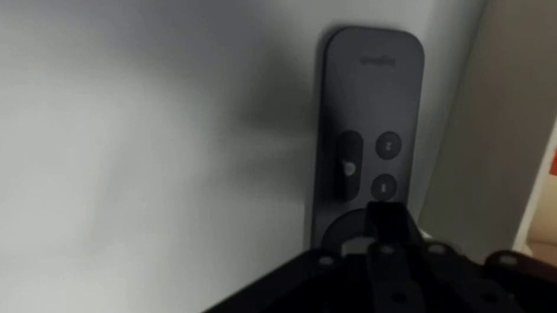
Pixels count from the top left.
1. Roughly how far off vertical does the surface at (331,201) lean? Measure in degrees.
86 degrees
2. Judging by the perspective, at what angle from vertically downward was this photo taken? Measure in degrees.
17 degrees
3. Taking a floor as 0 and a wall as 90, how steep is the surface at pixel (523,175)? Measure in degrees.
90 degrees
